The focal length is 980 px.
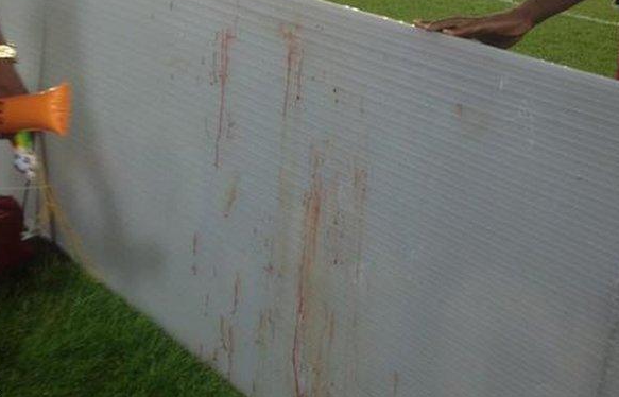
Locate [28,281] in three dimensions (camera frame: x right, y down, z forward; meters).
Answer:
(-1.07, 0.32, 3.73)

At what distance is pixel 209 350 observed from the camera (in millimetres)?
3192

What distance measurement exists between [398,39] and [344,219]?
19.7 inches

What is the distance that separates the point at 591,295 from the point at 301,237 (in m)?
0.95

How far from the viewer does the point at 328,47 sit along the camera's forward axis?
95.7 inches

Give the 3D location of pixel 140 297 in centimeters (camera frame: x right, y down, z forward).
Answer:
(-60, 36, 352)

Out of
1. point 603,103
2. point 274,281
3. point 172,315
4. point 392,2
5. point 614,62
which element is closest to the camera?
point 603,103

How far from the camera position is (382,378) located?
8.17 feet

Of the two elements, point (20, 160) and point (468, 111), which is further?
point (20, 160)

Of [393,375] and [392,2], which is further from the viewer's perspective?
[392,2]

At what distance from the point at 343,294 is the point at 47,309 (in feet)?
4.67

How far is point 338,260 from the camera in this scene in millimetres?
2542

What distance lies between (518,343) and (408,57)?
674 mm

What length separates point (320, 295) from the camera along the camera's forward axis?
2.65 m

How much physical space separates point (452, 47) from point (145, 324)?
5.89 feet

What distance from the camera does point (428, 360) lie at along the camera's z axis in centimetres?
234

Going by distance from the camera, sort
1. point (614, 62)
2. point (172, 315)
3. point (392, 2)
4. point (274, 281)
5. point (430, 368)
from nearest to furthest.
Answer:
point (430, 368) → point (274, 281) → point (172, 315) → point (614, 62) → point (392, 2)

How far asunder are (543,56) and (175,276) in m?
5.89

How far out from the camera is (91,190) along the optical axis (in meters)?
3.63

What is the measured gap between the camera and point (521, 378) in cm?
209

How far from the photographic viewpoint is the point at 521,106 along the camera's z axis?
1944mm

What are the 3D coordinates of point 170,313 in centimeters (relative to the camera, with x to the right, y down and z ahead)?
(-47, 39, 335)

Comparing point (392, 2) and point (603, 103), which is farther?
point (392, 2)
